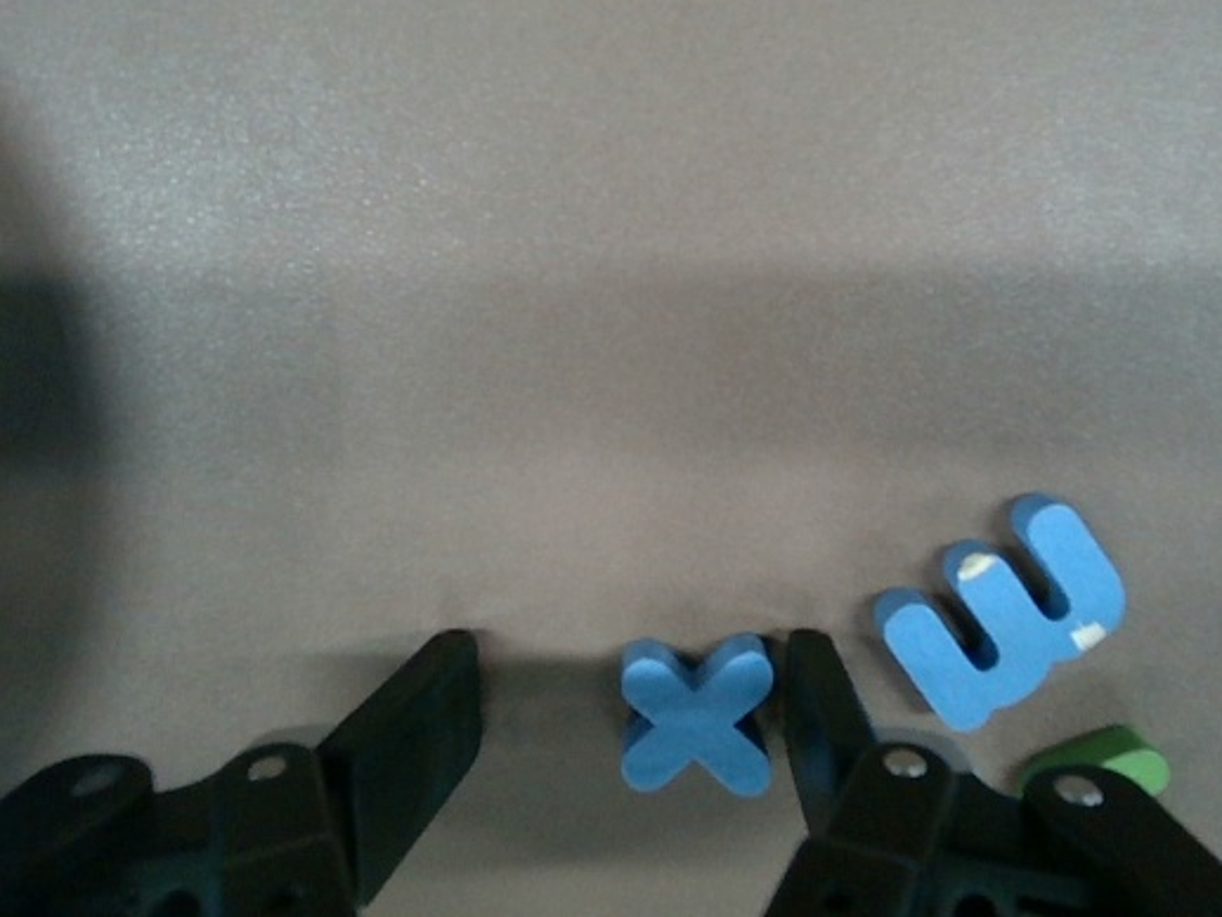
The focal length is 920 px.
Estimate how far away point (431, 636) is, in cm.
14.8
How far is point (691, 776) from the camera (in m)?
0.15
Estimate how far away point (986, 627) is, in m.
0.15
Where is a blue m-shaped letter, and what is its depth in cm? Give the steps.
Position in the image: (1034, 634)
Endpoints: (958, 545), (1046, 673)
Size in pixels = sqrt((1046 - 958)^2 + (673 - 545)^2) = 155 px
Actual size ≈ 2.5 cm
Distance = focal length * actual size / size in pixels = 920 * 2.5 / 155 = 14.8 cm
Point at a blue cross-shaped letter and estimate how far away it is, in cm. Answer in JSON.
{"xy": [691, 710], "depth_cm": 14.5}
